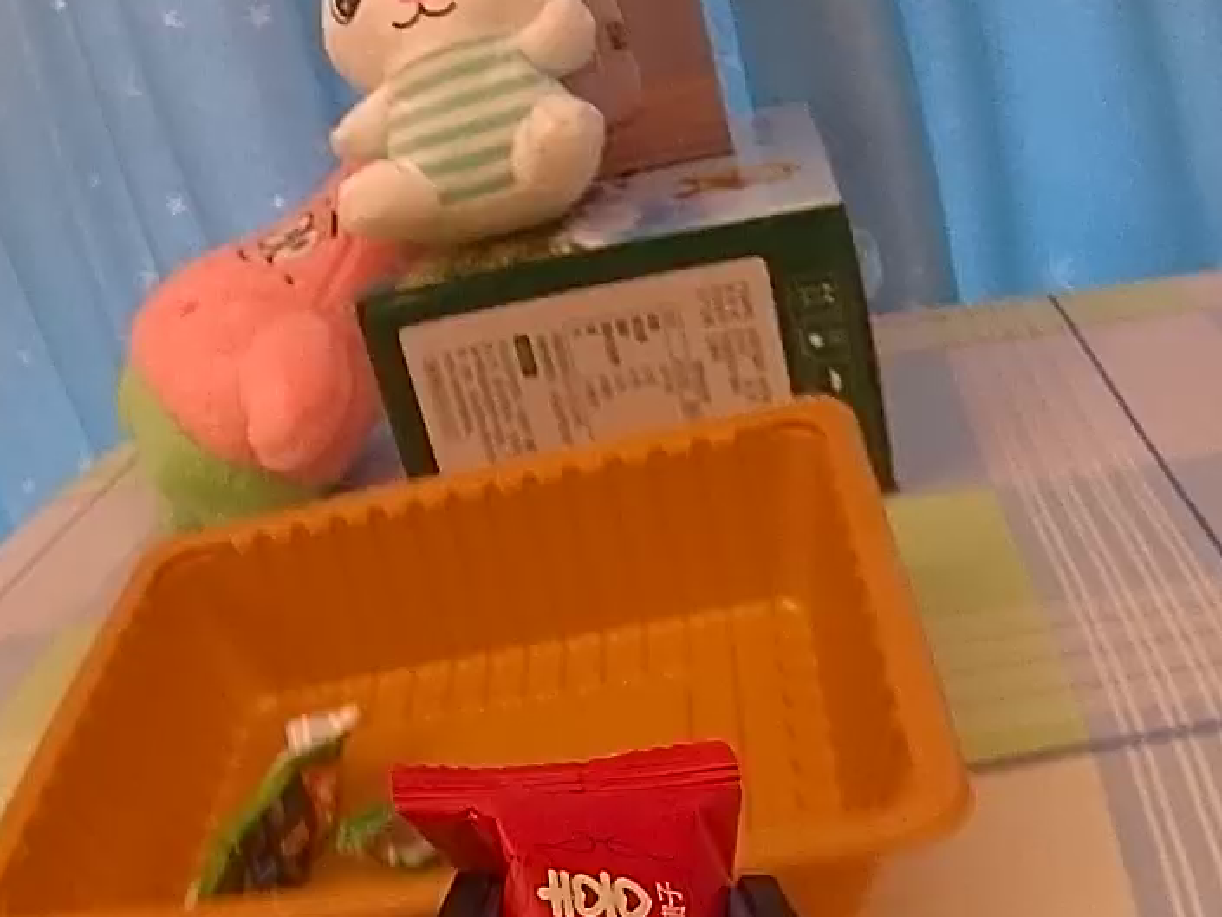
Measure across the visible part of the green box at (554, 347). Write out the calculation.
True size ≈ 19.9 cm
Edge pixels: (379, 379), (863, 291)
Size in the image = √((863 - 379)² + (379 - 291)²) = 492 px
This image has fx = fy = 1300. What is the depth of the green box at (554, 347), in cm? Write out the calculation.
Distance from the camera = focal length × true size / size in the image = 1300 × 19.9 / 492 = 52.6 cm
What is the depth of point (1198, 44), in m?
0.66
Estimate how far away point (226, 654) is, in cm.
48.4
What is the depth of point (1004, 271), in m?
0.80
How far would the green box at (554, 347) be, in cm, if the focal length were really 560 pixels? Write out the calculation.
Distance from the camera = focal length × true size / size in the image = 560 × 19.9 / 492 = 22.7 cm
